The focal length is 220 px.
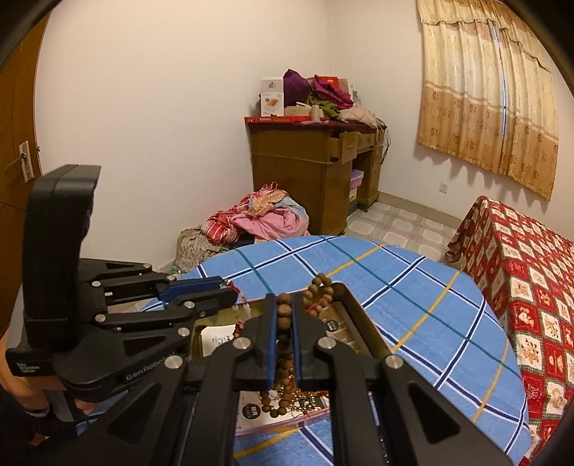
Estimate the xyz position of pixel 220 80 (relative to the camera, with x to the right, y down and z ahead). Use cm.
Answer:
(-33.6, -91.7, 94.8)

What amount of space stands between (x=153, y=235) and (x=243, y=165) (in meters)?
0.71

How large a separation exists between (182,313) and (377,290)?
282mm

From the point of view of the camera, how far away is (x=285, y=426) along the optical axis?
139mm

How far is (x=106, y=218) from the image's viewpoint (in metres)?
0.79

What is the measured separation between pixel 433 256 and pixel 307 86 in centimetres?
145.5

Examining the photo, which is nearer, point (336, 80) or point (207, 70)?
point (207, 70)

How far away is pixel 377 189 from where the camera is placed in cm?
206.2

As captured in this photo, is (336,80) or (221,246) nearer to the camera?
(221,246)

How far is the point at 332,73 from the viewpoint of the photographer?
1661 mm

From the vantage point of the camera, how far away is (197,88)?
2.883ft

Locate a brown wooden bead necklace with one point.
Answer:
[285,313]

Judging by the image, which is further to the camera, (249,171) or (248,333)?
(249,171)

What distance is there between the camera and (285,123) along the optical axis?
43.15 inches

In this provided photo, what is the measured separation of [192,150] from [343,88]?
1339mm

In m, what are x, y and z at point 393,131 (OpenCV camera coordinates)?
(1.056, -1.049, 1.653)

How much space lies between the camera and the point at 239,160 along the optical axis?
1.32 m

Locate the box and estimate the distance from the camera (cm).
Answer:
(354, 305), 25.4 cm

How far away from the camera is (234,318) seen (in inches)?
10.45
